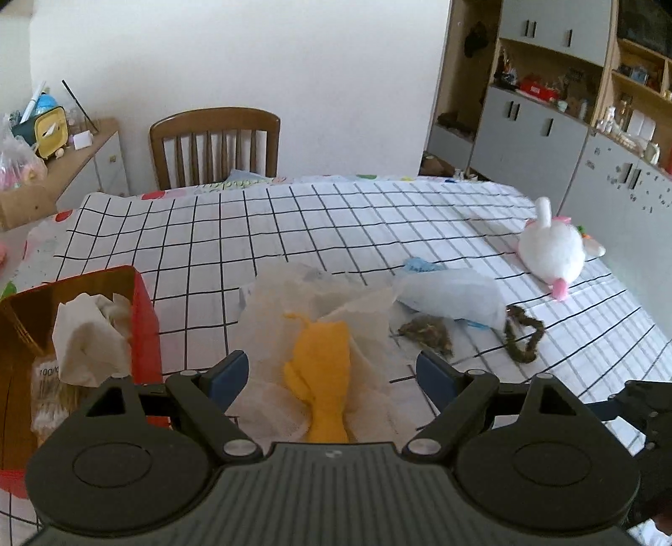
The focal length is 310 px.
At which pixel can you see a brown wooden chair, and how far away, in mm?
[214, 145], 967 mm

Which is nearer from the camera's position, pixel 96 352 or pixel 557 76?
pixel 96 352

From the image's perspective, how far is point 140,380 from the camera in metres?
0.17

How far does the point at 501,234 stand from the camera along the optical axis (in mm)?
467

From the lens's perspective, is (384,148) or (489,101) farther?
(489,101)

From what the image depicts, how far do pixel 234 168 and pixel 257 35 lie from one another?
1.612 feet

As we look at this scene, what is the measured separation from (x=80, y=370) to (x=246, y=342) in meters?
0.14

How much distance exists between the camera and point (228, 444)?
0.193ft

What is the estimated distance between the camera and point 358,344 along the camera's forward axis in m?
0.23

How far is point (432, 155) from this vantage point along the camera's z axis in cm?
285.5

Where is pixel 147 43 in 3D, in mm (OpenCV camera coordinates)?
(-605, -773, 668)

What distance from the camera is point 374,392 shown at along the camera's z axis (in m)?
0.21

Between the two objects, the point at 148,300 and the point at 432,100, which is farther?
the point at 432,100

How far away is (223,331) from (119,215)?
295 mm

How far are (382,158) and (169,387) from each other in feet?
4.49

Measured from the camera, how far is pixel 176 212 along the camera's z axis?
415mm

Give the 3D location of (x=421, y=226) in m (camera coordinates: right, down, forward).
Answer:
(0.130, -0.079, 0.448)

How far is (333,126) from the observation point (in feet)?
3.71

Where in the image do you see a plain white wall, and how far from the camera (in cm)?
[251, 55], 84.5 cm

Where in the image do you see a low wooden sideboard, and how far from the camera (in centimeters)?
[90, 155], 58.1 centimeters
